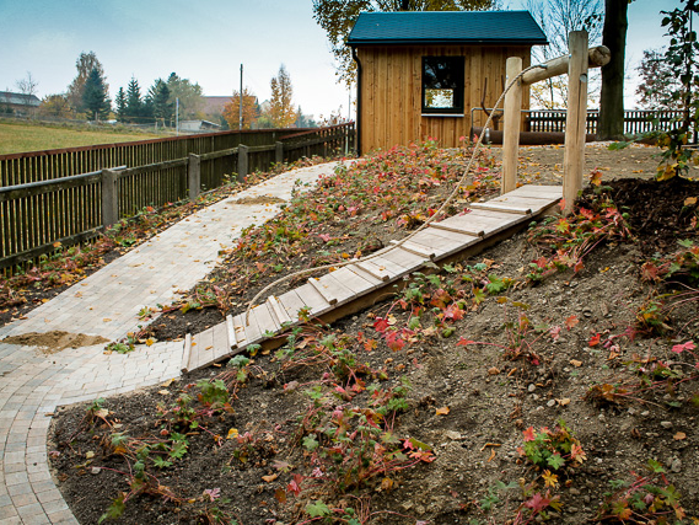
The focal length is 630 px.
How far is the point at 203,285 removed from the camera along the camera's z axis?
8072 mm

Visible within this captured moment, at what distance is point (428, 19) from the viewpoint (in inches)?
733

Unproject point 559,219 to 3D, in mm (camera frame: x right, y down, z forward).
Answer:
(1853, -379, 5496)

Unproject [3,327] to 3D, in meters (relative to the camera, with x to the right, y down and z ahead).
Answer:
(-3.84, 0.72, 6.99)

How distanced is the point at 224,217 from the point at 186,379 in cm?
678

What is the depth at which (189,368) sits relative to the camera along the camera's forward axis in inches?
213

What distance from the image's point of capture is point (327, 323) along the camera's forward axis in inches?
215

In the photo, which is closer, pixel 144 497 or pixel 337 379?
pixel 144 497

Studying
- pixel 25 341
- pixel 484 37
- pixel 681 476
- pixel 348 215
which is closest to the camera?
pixel 681 476

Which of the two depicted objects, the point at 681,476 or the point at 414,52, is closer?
the point at 681,476

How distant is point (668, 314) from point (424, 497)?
1.86 meters

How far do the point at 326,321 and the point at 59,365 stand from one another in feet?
8.44

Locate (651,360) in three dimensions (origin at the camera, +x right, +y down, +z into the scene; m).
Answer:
(1.64, 0.53, 3.38)

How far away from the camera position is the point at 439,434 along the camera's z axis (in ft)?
11.8

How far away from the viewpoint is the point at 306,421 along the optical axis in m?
3.96

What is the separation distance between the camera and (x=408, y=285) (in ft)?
18.1

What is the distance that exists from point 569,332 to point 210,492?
245cm

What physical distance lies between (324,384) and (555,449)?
1837 mm

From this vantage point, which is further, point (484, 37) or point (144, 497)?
point (484, 37)

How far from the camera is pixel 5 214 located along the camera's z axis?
8411 mm

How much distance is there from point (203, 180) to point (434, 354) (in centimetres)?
1141

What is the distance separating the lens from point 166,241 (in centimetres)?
1034

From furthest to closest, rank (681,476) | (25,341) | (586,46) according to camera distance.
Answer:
(25,341) → (586,46) → (681,476)
